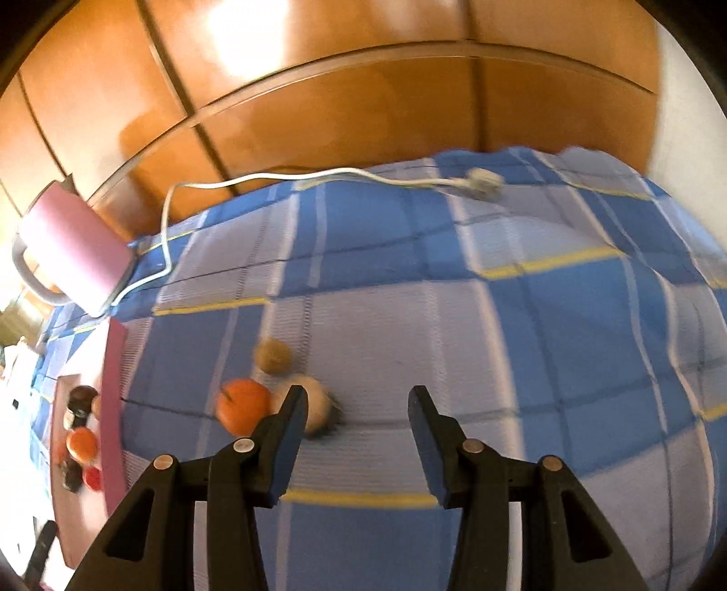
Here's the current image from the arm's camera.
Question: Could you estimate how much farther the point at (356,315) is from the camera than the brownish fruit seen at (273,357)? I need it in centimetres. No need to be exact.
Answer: 3 centimetres

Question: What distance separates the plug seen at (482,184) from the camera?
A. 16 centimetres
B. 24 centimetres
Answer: B. 24 centimetres

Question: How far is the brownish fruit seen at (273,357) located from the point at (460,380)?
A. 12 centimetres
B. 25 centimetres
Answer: A. 12 centimetres

